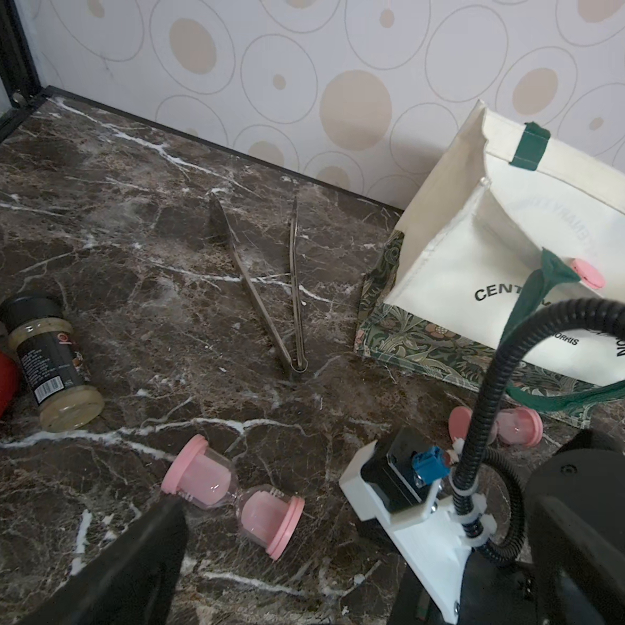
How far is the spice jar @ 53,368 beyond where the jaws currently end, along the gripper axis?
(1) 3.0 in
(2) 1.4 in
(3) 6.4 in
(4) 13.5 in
(3) 6.4 in

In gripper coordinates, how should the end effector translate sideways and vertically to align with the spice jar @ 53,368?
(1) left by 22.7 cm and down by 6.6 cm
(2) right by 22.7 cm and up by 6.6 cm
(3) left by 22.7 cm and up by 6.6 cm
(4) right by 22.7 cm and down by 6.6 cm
(1) left by 22.7 cm and down by 6.6 cm

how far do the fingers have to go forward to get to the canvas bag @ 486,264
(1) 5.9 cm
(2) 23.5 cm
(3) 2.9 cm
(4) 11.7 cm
(2) 23.5 cm

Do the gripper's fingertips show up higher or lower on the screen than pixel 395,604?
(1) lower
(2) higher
(2) higher

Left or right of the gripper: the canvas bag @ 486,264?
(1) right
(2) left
(1) right

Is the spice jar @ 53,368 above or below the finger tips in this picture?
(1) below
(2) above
(2) above

